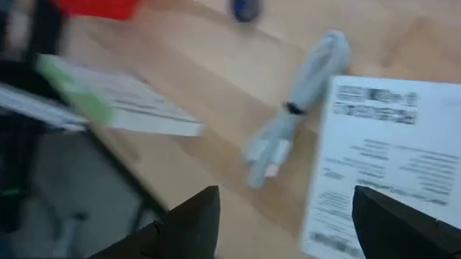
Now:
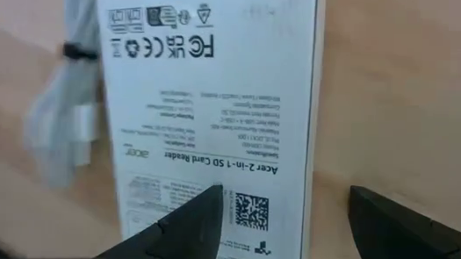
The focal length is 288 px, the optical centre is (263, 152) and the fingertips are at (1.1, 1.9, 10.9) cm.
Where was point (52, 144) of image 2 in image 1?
[259, 160]
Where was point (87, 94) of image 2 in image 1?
[290, 134]
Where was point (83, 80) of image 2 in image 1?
[291, 125]
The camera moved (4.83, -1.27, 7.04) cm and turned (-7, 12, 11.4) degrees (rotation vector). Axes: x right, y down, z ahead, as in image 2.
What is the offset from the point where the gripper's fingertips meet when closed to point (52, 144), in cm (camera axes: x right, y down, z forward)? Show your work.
Match in image 1: (259, 160)
Lens distortion: small
Corrected for the turn = (259, 160) rotated by (7, -12, -11.4) degrees = (196, 131)
Parallax in x = 196 − 52 = 144 px
Pixels from centre = 196 − 263 = -67 px
Depth = (focal length × move right − pixels from centre × move ahead) / parallax = (288 × 4.83 − (-67) × 7.04) / 144 = (1391.04 − (-471.68)) / 144 = 1862.72 / 144 = 12.9 cm
Right of the camera ≈ -9.6 cm
Down from the camera ≈ -0.4 cm
Offset = (right, down, depth) − fingertips = (-9.6, -0.4, 12.9) − (1.1, 1.9, 10.9) = (-10.7, -2.3, 2.0) cm
Would the fingertips close on that exact spot? no
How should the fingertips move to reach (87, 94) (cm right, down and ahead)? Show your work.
Match in image 1: (290, 134)
Lens distortion: small
Corrected for the turn = (290, 134) rotated by (7, -12, -11.4) degrees = (222, 99)
Parallax in x = 222 − 87 = 135 px
Pixels from centre = 222 − 263 = -41 px
Depth = (focal length × move right − pixels from centre × move ahead) / parallax = (288 × 4.83 − (-41) × 7.04) / 135 = (1391.04 − (-288.64)) / 135 = 1679.68 / 135 = 12.4 cm
Right of the camera = (x − centre x) × depth / focal length = (87 − 263) × 12.4 / 288 = -7.6 cm
Down from the camera = (y − centre y) × depth / focal length = (94 − 152) × 12.4 / 288 = -2.5 cm
Offset = (right, down, depth) − fingertips = (-7.6, -2.5, 12.4) − (1.1, 1.9, 10.9) = (-8.7, -4.4, 1.5) cm
Would the fingertips close on that exact spot? no
